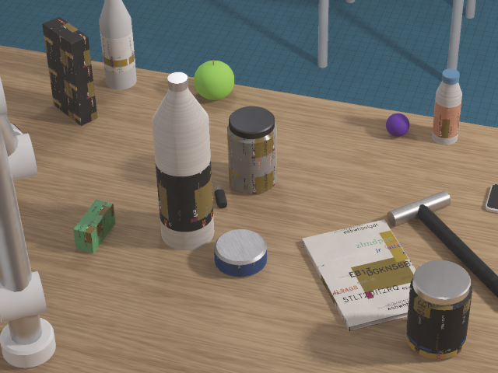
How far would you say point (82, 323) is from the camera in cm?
195.3

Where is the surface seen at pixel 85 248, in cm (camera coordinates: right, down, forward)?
(-26.6, 10.1, 207.5)

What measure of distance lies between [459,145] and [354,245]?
1.132 feet

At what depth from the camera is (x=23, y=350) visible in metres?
1.86

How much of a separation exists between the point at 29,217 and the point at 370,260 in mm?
583

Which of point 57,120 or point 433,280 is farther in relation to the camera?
point 57,120

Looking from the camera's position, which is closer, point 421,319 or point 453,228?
point 421,319

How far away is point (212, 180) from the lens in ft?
7.28

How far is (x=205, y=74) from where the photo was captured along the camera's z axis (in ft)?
7.75

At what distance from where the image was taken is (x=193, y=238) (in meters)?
2.06

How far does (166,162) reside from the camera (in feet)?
6.47

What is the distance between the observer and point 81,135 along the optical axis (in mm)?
2328

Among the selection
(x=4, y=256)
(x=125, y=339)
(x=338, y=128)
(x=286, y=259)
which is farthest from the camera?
(x=338, y=128)

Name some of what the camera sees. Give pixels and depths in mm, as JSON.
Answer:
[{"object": "bottle", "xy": [447, 109], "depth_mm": 2235}, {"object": "book", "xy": [363, 273], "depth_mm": 2015}]

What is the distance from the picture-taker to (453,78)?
2204 mm

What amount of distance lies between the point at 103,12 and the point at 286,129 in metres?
0.40

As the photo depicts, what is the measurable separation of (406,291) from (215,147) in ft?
1.63

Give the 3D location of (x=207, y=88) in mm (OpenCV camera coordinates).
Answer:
(-77, -182, 2365)
